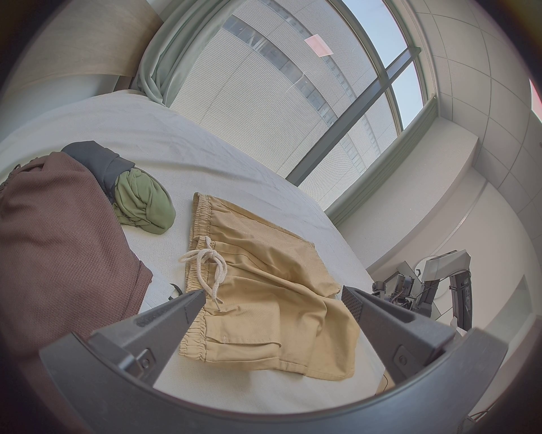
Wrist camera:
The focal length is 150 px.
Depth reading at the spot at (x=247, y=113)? 100.5 centimetres
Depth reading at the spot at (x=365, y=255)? 172.9 centimetres
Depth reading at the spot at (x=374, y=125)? 126.8 centimetres
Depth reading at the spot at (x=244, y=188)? 56.1 centimetres
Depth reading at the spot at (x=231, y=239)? 25.4 centimetres
